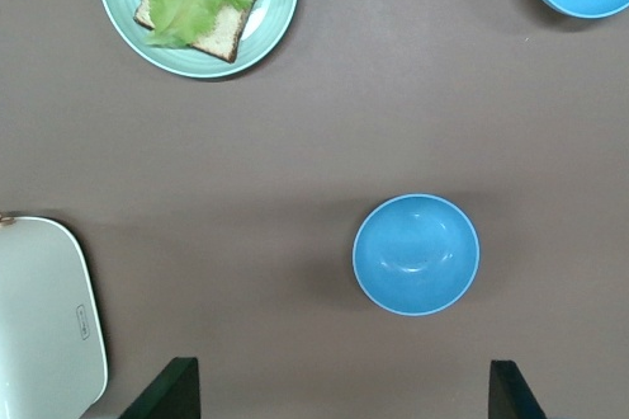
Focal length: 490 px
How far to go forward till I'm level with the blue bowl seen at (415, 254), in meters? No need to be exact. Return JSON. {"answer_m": 0.39}
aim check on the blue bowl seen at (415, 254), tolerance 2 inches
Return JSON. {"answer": false}
